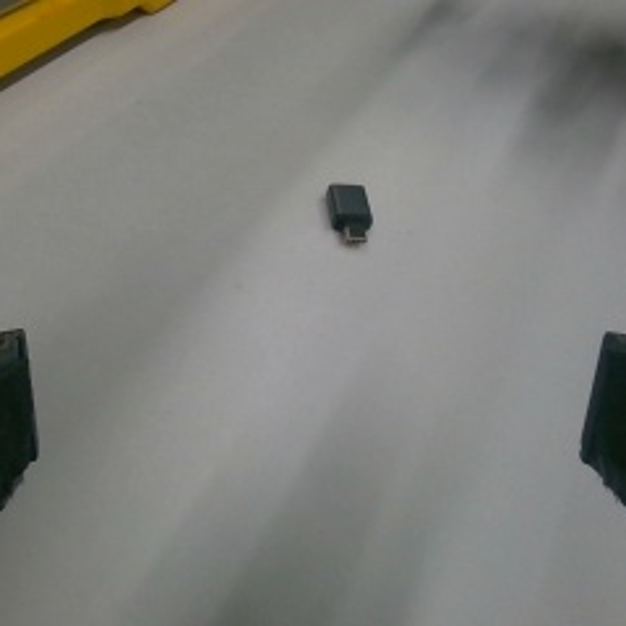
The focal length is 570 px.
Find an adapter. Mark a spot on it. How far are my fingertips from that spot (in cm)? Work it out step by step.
Where the fingertips would meet: at (306, 350), depth ~ 11.4 cm
Adapter: at (348, 209), depth ~ 21.2 cm
Ahead = object depth - fingertip depth = 21.2 - 11.4 = 9.8 cm
Right of the fingertips ~ 2.4 cm
Down from the fingertips ~ -4.6 cm
Straight-line distance = sqrt(ahead**2 + right**2 + down**2) = sqrt(9.8**2 + 2.4**2 + (-4.6)**2) = 11.1 cm
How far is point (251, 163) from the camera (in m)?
0.232
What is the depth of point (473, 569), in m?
0.150
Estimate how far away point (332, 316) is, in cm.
19.3
